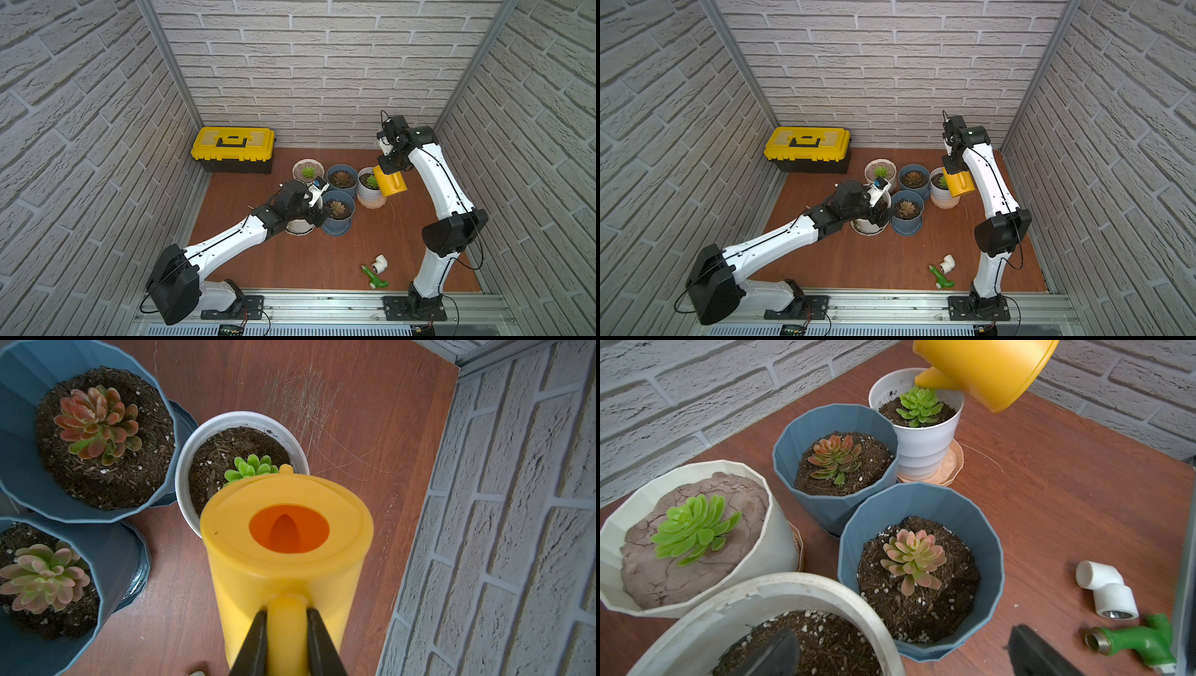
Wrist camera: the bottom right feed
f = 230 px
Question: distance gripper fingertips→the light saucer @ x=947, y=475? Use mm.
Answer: approx 314 millimetres

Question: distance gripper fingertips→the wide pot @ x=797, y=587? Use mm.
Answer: approx 97 millimetres

